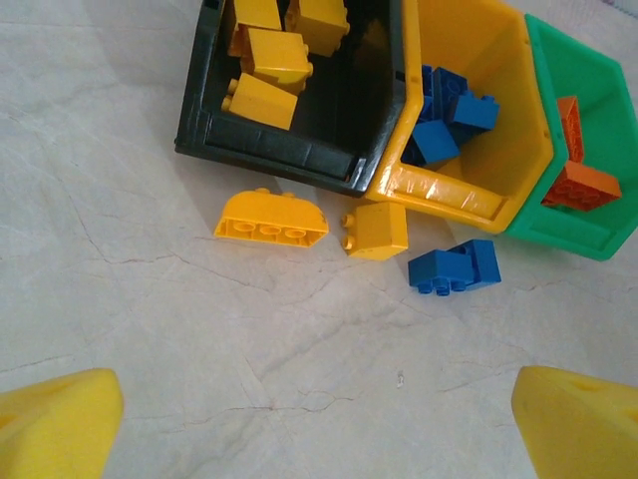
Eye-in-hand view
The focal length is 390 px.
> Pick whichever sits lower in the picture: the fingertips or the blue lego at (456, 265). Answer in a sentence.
In the picture, the fingertips appear lower than the blue lego at (456, 265).
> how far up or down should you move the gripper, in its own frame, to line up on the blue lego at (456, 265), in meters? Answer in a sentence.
The up/down offset of the blue lego at (456, 265) from the tool axis, in the gripper frame, is 0.059 meters down.
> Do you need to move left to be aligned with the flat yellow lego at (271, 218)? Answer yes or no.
Yes.
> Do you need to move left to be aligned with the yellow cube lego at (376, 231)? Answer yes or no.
No.
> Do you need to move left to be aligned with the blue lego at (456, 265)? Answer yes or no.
No.
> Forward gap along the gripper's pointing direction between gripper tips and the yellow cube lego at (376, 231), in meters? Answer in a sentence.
Moving straight along its axis, the tool tip reaches the level of the yellow cube lego at (376, 231) after 0.165 meters.
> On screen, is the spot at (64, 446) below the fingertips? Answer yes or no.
Yes.
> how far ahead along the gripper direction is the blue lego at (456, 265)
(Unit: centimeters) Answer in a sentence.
Moving straight along its axis, the tool tip reaches the level of the blue lego at (456, 265) after 16.3 centimeters.
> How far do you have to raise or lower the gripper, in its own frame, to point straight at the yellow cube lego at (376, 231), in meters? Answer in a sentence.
For the arm to point straight at the yellow cube lego at (376, 231), its up/down shift in the end effector's frame is 0.034 meters down.
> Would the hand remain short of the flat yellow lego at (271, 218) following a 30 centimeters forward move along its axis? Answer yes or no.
No.
